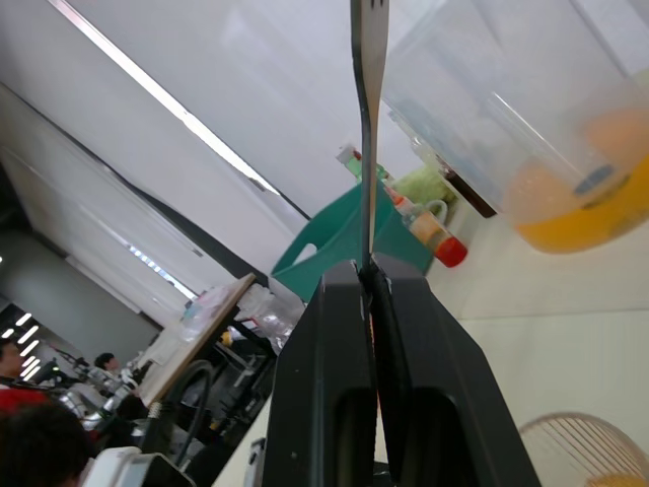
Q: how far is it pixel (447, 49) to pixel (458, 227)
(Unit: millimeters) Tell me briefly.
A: Straight-line distance, pixel (447, 49) to pixel (458, 227): 337 millimeters.
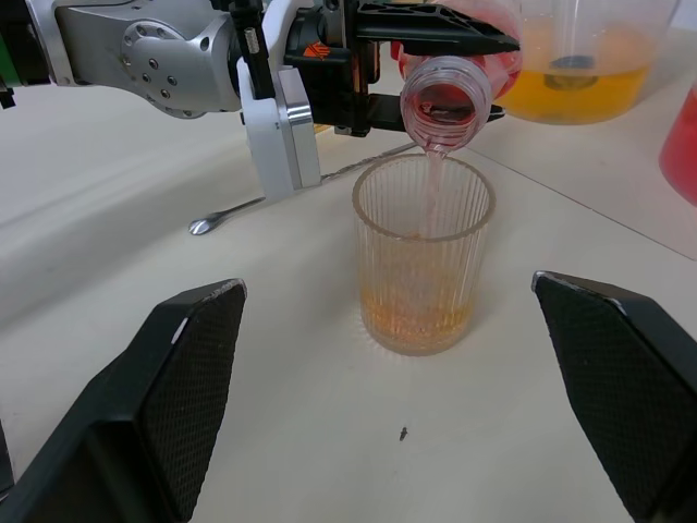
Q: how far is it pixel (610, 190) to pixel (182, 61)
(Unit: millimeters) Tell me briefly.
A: Straight-line distance, pixel (610, 190) to pixel (182, 61): 322 millimeters.
